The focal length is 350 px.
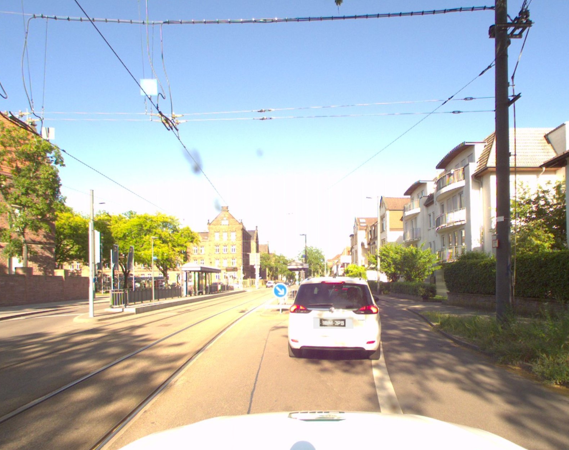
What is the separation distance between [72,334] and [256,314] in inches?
272

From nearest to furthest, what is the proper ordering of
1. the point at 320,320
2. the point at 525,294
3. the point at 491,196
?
the point at 320,320 → the point at 525,294 → the point at 491,196

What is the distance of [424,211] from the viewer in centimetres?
3389

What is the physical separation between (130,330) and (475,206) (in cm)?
2299

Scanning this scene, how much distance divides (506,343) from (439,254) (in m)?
23.3

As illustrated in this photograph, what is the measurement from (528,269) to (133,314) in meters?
17.5

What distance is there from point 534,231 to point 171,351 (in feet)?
56.6

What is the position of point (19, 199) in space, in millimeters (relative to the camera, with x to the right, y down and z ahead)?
(-22738, -1866, 32808)

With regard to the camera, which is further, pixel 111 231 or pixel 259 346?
pixel 111 231

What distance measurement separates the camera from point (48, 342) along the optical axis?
968 centimetres

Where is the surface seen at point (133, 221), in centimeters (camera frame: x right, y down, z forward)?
(-2268, -20, 5551)

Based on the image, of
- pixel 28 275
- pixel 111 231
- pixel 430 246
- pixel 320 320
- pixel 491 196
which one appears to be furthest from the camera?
pixel 111 231

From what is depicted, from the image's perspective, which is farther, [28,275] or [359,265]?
[359,265]

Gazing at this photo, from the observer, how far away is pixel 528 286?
11.5m

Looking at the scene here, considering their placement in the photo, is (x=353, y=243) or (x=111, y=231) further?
(x=353, y=243)

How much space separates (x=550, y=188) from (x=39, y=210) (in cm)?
4126

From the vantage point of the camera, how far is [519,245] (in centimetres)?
1740

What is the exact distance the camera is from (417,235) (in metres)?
35.3

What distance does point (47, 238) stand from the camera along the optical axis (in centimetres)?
4047

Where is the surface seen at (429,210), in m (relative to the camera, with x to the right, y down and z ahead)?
(14.29, -1.34, 33.59)

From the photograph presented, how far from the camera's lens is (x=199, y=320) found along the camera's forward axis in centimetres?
1412

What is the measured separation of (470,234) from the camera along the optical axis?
24.1 meters

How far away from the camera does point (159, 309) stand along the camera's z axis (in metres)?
20.5
